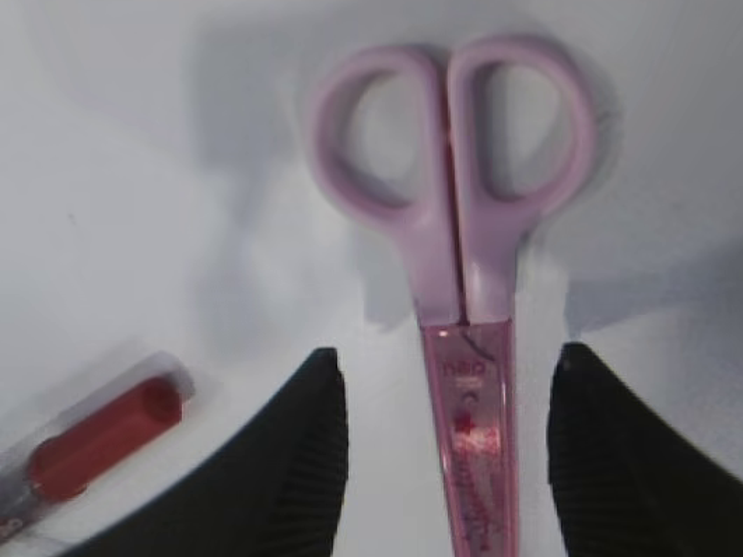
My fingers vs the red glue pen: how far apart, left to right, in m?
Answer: 0.080 meters to the left
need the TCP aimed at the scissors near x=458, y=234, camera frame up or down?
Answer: up
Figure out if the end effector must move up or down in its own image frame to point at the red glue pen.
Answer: down
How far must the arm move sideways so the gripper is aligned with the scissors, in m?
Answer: 0.003 meters to the right
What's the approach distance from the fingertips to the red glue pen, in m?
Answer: ~0.013 meters
